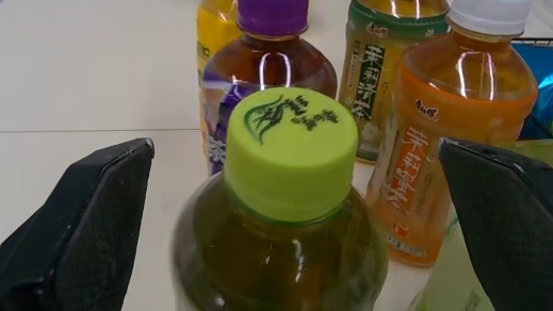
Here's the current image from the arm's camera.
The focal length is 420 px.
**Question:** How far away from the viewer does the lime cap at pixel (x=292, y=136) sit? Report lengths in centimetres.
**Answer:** 8.9 centimetres

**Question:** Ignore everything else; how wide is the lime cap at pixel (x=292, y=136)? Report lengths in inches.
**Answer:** 1.1 inches

